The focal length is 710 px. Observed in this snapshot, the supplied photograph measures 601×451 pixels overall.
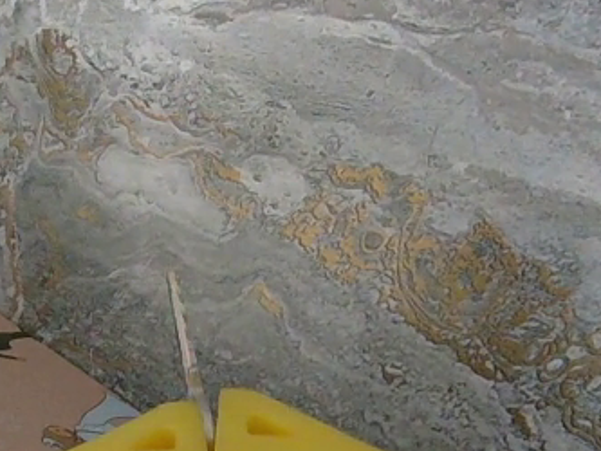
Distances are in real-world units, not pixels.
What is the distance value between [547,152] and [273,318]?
69 mm

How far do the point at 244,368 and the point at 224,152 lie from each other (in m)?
0.051

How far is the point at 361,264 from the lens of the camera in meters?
0.160

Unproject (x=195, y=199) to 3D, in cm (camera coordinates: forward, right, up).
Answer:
(17.1, -2.6, 0.6)

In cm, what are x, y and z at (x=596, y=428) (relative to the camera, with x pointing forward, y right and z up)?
(14.7, 5.6, -3.9)

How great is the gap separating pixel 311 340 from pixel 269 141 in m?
0.047

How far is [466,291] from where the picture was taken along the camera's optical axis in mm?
154

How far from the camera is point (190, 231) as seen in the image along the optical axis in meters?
0.171

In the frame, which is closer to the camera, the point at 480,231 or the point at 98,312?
the point at 480,231

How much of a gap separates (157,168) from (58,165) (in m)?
0.030

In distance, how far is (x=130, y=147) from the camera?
17.7 cm

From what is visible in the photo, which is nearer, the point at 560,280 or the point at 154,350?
the point at 560,280

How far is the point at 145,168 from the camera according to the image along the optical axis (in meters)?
0.175

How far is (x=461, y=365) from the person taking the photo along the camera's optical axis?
154mm

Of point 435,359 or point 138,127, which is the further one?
point 138,127

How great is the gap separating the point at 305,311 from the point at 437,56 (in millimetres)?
64

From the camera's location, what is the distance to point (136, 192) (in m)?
0.175

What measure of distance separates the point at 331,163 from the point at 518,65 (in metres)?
0.045

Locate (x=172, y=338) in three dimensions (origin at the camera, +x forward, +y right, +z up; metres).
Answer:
(0.170, -0.031, -0.027)

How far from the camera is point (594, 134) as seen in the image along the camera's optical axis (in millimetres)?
150

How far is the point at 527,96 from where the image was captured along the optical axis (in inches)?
6.04
